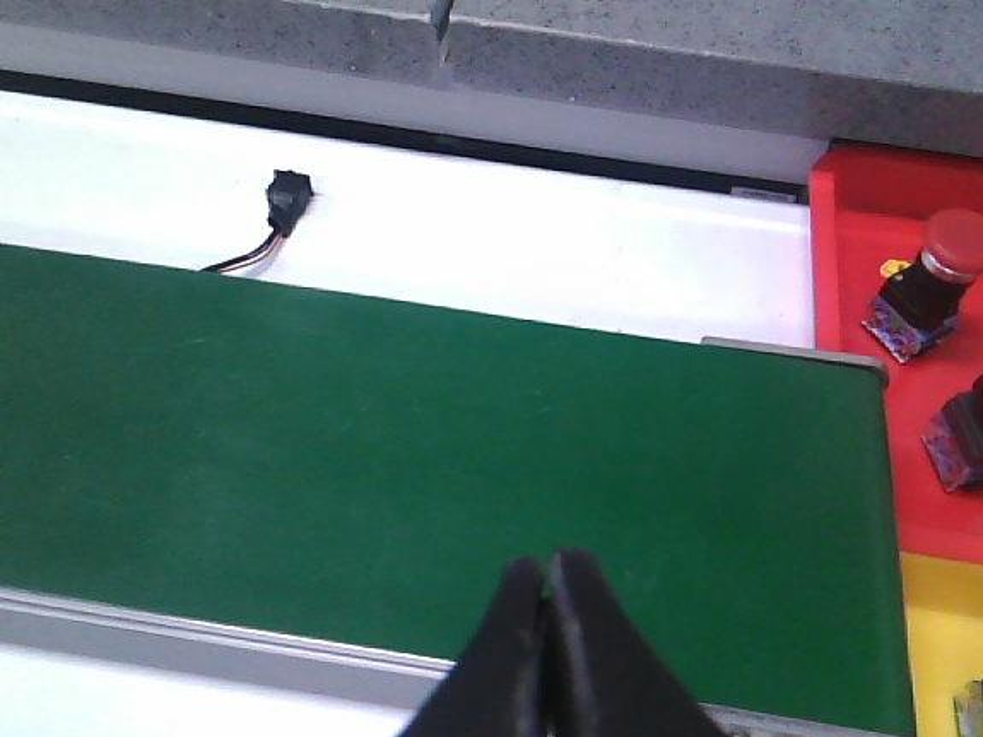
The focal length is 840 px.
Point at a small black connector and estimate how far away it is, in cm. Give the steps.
Position in the image: (291, 192)
Edge pixels: (272, 227), (298, 175)
Apparent size = √((298 - 272)² + (227 - 175)²) = 58 px
Real size ≈ 3.5 cm
Distance from the camera = focal length × real size / apparent size = 840 × 3.5 / 58 = 50.7 cm
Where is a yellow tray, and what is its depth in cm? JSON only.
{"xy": [975, 614], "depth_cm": 36.4}
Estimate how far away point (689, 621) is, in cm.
29.1
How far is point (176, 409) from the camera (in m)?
0.328
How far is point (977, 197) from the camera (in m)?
0.480
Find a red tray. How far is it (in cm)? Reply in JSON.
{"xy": [876, 195], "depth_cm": 49.0}
